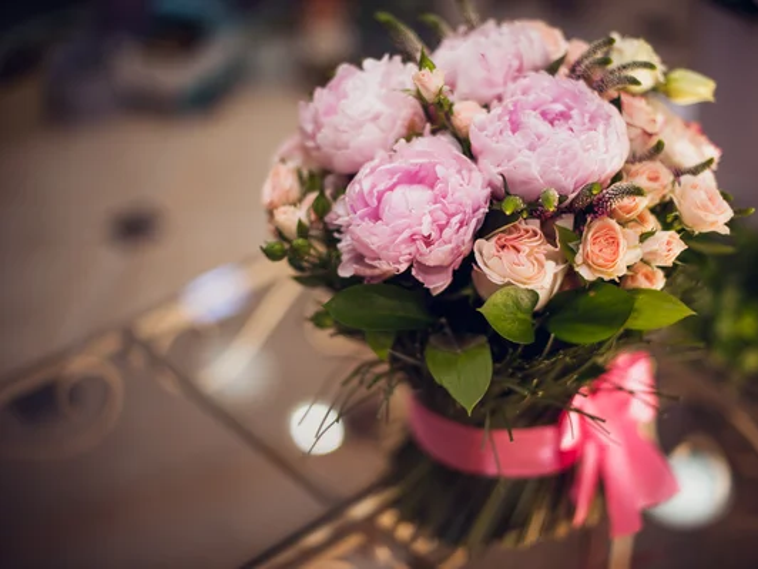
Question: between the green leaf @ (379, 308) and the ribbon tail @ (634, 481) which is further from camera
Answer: The ribbon tail.

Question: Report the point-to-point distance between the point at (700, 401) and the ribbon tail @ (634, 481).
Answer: Approx. 201 millimetres.

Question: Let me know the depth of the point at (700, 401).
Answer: Approx. 1004 millimetres.

